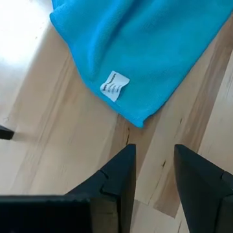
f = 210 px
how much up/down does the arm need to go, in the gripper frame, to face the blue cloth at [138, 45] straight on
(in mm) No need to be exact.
53 mm up
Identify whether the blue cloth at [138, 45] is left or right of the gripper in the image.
left
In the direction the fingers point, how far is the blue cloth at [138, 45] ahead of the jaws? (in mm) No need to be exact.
142 mm
